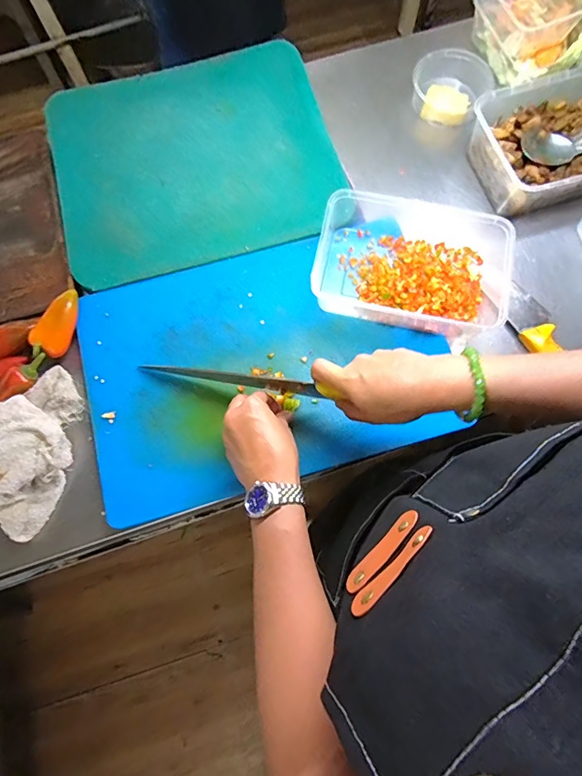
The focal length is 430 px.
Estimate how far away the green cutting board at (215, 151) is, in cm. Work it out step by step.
Edge pixels: (58, 201), (329, 135)
Actual size ~ 40.1 cm
Apparent size = sqrt((329 - 58)**2 + (201 - 135)**2) = 279 px
Distance = focal length * actual size / apparent size = 430 * 40.1 / 279 = 61.8 cm
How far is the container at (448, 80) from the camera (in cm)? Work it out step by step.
Edge pixels: (412, 85), (495, 85)
Actual size ~ 12.3 cm
Apparent size = 495 - 412 = 83 px
Distance = focal length * actual size / apparent size = 430 * 12.3 / 83 = 63.7 cm
